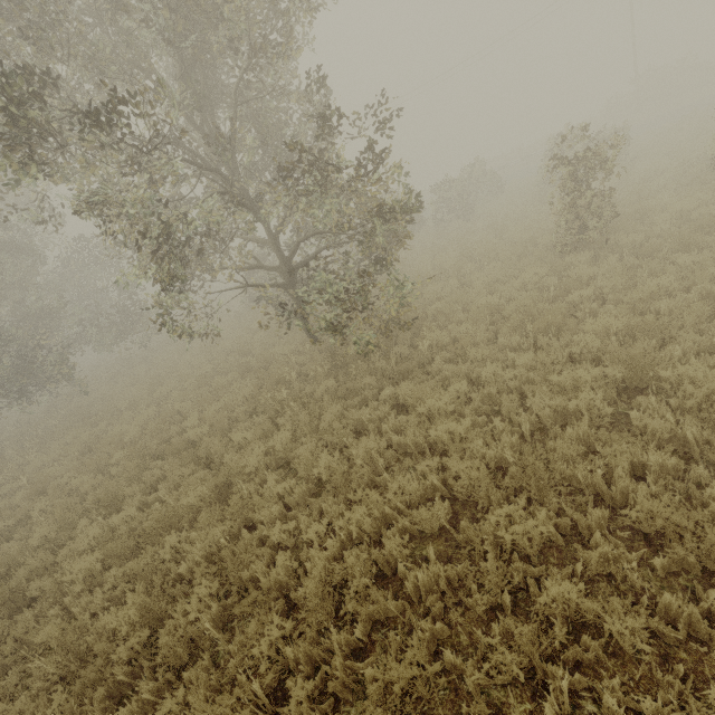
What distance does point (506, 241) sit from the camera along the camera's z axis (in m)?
14.0

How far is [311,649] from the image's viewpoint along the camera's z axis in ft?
12.2

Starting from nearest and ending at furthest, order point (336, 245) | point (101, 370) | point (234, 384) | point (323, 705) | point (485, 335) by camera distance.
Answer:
point (323, 705)
point (485, 335)
point (336, 245)
point (234, 384)
point (101, 370)

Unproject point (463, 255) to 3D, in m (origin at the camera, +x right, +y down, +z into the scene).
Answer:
(4.12, -3.99, 13.94)

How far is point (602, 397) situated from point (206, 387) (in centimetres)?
1140

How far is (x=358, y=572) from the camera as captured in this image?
4.18 meters

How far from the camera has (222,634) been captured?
15.1 feet

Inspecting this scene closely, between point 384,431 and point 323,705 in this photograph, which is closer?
point 323,705

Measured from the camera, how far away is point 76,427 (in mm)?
14602

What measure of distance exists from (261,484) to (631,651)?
5606 mm

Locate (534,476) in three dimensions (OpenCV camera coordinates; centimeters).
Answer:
(220, 148, 445)

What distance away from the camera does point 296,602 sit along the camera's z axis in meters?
4.43

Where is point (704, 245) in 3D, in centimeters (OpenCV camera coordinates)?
(761, -246, 785)

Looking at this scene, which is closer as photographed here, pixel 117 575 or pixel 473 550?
pixel 473 550

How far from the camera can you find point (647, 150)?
690 inches

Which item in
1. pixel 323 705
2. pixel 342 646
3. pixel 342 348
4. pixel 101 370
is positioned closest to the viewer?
pixel 323 705

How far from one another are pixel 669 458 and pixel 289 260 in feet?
30.5

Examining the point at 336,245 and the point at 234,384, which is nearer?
the point at 336,245

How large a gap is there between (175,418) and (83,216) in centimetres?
651

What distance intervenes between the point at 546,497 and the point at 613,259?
705 centimetres

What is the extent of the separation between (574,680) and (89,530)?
8.06 meters

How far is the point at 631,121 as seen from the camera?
31609 mm
